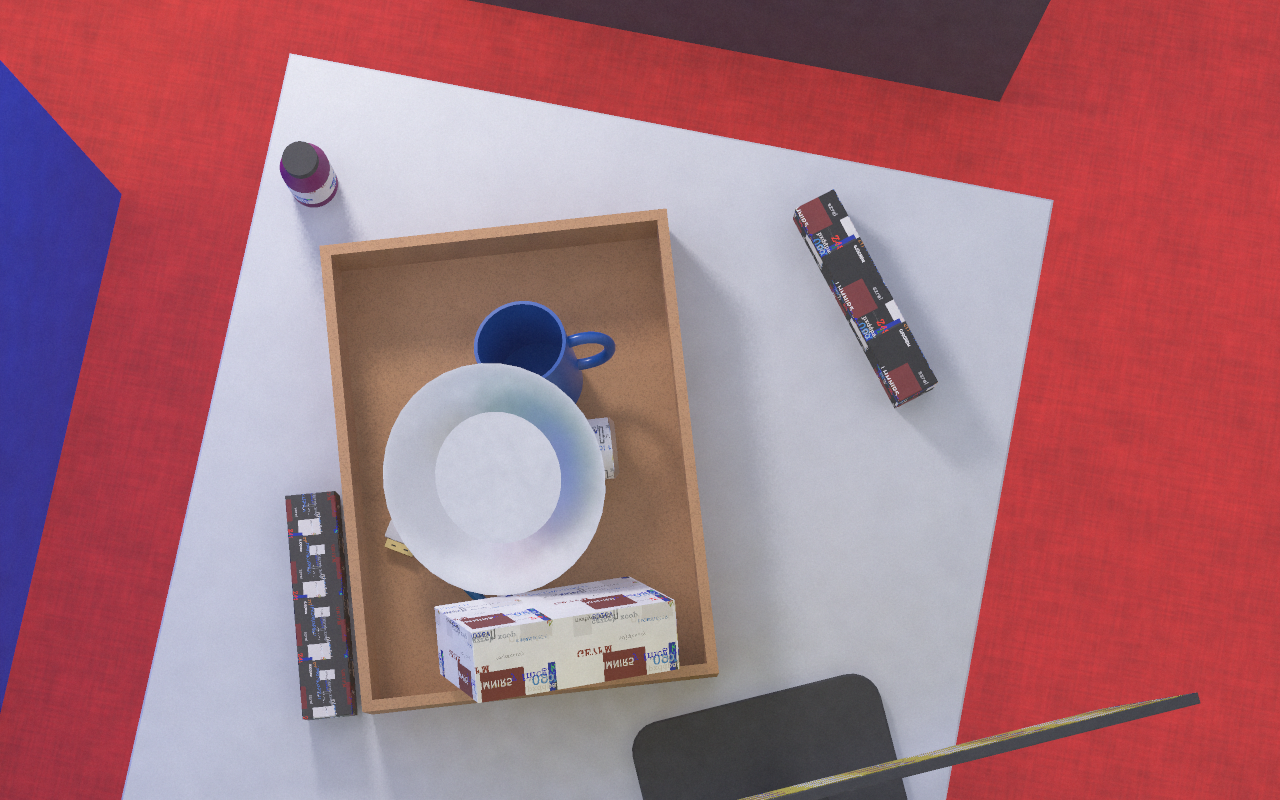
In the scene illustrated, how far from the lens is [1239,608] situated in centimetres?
312.7

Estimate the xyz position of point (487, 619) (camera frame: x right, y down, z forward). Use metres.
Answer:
(-0.125, 0.179, 2.105)

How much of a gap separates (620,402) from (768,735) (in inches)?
12.48

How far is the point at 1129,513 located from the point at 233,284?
1137mm

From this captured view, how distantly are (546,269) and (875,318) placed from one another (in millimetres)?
295

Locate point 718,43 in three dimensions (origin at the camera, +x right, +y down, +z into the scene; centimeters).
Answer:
(9.8, -44.4, 321.4)

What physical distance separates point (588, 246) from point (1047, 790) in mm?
1144

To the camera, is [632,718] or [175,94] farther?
[175,94]

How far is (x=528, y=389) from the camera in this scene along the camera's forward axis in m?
2.156

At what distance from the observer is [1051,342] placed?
10.422 ft

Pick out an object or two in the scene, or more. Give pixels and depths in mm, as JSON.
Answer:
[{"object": "mug", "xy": [538, 345], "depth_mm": 2266}, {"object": "bottle", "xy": [308, 174], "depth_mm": 2205}]

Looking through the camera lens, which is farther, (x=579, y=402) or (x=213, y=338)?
(x=213, y=338)

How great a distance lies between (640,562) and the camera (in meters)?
2.244

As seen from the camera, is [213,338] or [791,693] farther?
[213,338]

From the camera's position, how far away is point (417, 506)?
2197 mm

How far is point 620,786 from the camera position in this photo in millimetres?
2218

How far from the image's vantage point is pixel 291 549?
221.3 cm

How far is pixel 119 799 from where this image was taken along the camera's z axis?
3101mm
